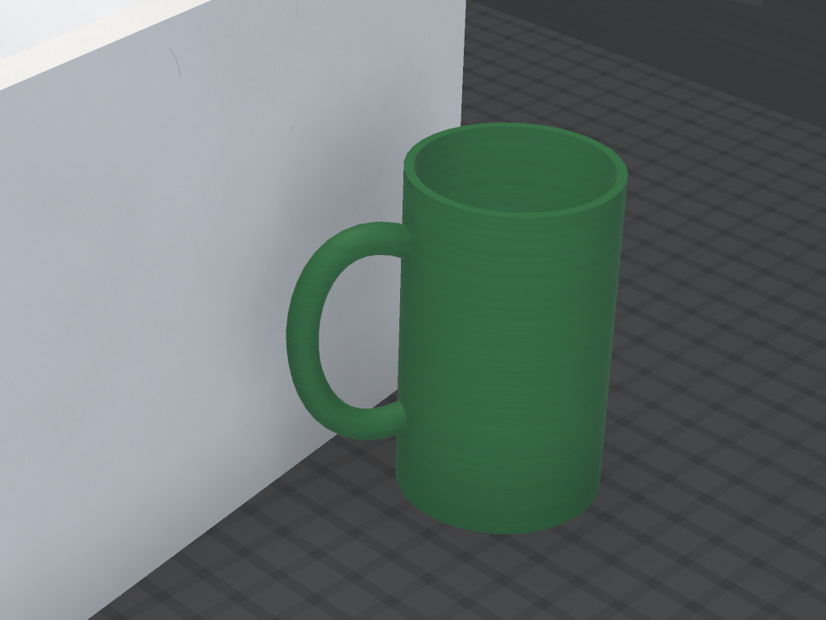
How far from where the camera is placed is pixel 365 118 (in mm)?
598

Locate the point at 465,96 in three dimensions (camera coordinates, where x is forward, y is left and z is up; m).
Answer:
(0.899, -0.025, 0.100)

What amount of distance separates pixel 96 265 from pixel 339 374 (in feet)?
0.463

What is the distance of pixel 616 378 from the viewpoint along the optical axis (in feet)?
2.227

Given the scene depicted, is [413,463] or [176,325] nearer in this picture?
[176,325]

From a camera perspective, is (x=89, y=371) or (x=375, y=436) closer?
(x=89, y=371)

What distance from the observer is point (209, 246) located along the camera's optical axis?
549 millimetres

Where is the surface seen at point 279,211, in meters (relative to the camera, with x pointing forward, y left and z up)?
(0.573, 0.040, 0.029)

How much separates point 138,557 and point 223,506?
0.040 m

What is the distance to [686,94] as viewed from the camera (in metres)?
0.908

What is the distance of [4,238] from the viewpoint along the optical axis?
1.557 ft

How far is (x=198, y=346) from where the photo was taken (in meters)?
0.559

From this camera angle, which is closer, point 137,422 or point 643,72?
point 137,422

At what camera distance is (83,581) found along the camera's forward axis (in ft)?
1.790

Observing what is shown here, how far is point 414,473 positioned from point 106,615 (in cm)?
10.7

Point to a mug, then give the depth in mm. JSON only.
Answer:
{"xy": [488, 324], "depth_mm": 559}

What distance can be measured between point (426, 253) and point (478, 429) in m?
0.057

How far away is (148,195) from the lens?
20.38 inches
